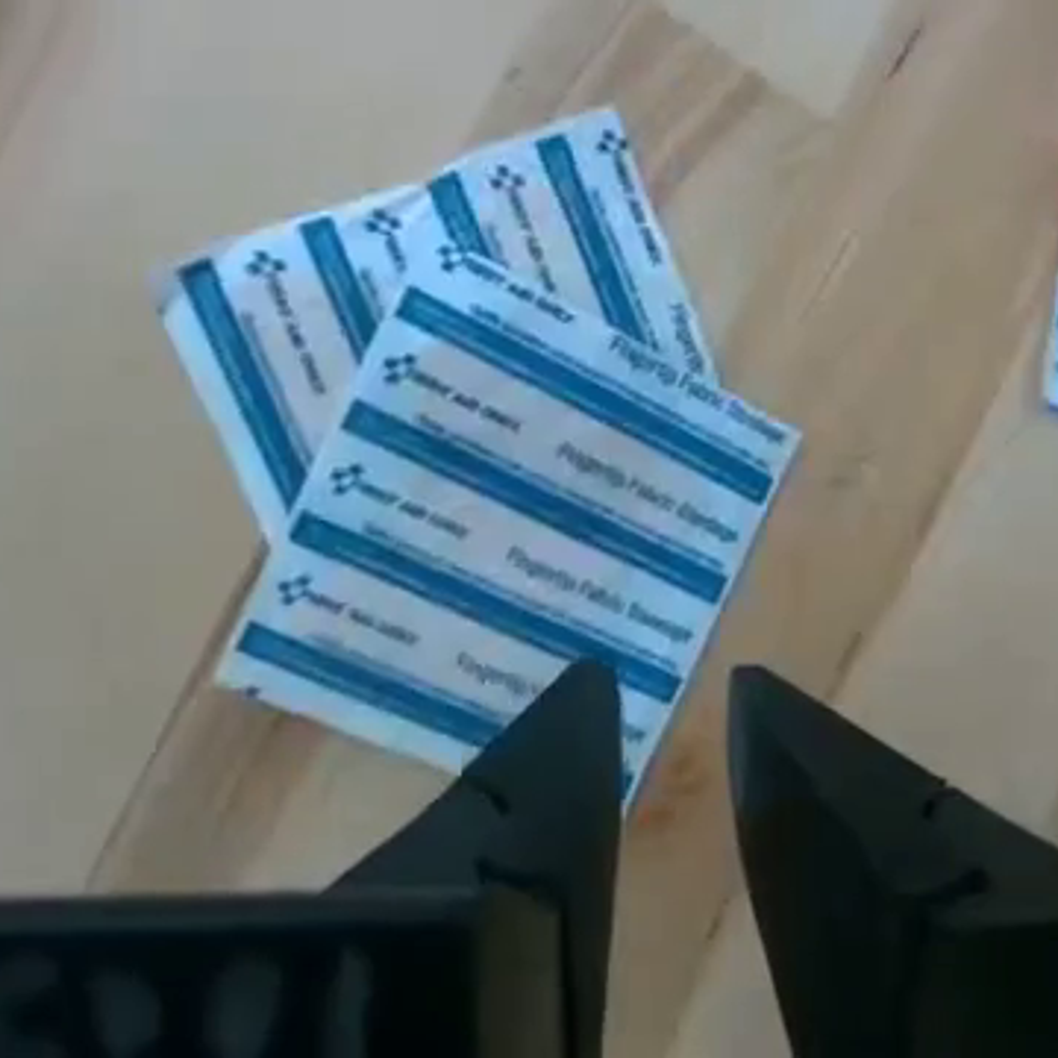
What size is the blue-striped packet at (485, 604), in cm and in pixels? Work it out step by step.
Physical size ≈ 6.5 cm
Edge pixels: (412, 756), (618, 333)
Size in the image = sqrt((618 - 412)^2 + (756 - 333)^2) = 470 px
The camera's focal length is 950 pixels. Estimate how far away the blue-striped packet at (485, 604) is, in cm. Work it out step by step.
Depth = focal length * physical size / size in the image = 950 * 6.5 / 470 = 13.1 cm
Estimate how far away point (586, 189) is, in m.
0.129
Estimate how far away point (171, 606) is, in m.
0.122
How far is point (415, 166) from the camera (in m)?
0.123
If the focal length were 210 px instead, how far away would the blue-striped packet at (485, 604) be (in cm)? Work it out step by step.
Depth = focal length * physical size / size in the image = 210 * 6.5 / 470 = 2.9 cm
